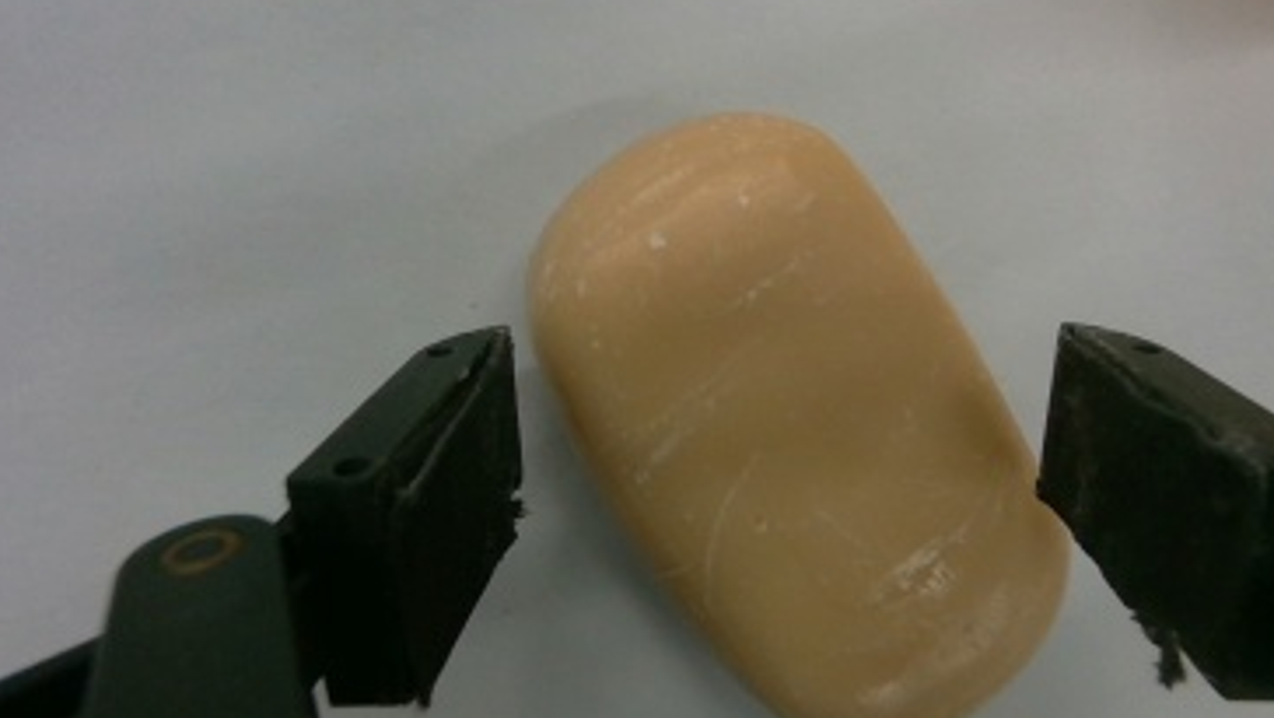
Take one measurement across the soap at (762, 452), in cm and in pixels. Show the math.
Real span ≈ 5.2 cm
Opposite edges: (634, 536), (957, 327)
Apparent span = √((957 - 634)² + (536 - 327)²) = 385 px
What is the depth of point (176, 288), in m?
0.112
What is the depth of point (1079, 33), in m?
0.140
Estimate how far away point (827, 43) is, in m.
0.131
